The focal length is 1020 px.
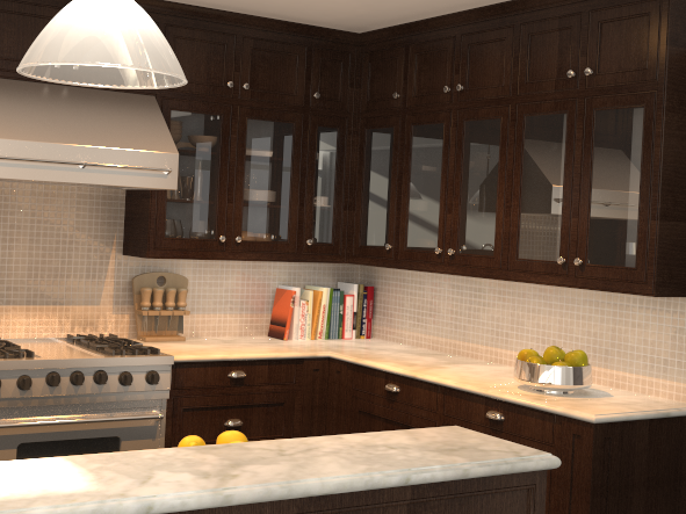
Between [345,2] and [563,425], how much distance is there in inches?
85.4

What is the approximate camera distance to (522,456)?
218 cm

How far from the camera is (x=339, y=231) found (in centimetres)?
557

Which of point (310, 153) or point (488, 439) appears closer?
point (488, 439)

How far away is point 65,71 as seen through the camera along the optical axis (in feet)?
6.52

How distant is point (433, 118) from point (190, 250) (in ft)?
4.46

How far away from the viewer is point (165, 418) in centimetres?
467

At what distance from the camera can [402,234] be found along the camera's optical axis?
5.24 metres

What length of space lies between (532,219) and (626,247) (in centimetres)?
51

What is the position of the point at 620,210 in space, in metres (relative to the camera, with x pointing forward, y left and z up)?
(4.14, -1.09, 0.19)

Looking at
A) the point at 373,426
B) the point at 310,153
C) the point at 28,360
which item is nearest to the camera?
the point at 28,360

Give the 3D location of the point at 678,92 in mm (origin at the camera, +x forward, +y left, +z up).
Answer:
(4021, -1278, 632)

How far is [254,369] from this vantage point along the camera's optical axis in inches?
195

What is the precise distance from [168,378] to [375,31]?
7.08ft

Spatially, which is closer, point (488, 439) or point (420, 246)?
point (488, 439)

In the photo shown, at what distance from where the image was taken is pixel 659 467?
4.06 m

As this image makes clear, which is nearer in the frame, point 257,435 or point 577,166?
point 577,166

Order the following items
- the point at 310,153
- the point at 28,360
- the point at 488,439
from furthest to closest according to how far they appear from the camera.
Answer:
the point at 310,153 → the point at 28,360 → the point at 488,439

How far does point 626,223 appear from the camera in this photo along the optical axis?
4.12m

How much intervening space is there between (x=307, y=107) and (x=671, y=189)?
6.76 ft

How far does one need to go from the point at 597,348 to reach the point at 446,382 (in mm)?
697

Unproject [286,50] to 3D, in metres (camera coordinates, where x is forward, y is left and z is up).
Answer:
(5.31, 0.30, 1.08)

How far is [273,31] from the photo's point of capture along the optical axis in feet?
17.3
